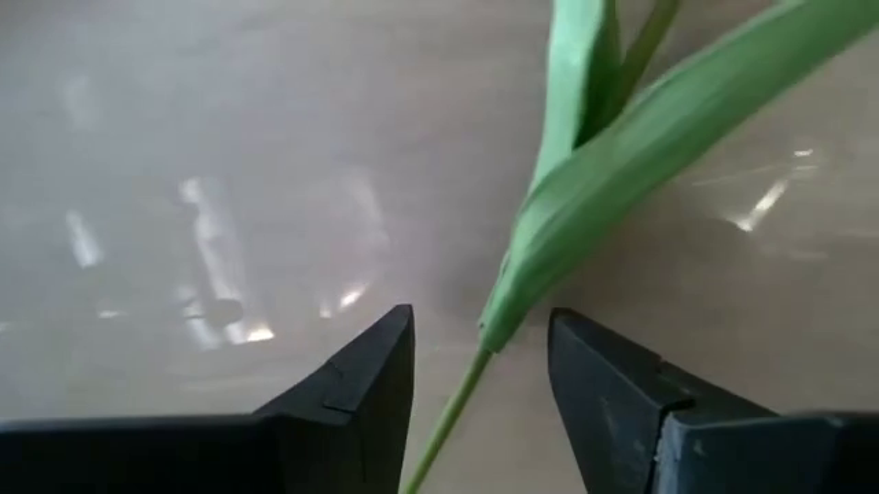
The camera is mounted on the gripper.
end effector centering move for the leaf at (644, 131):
24 millimetres to the right, 47 millimetres up.
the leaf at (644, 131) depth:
78 millimetres.
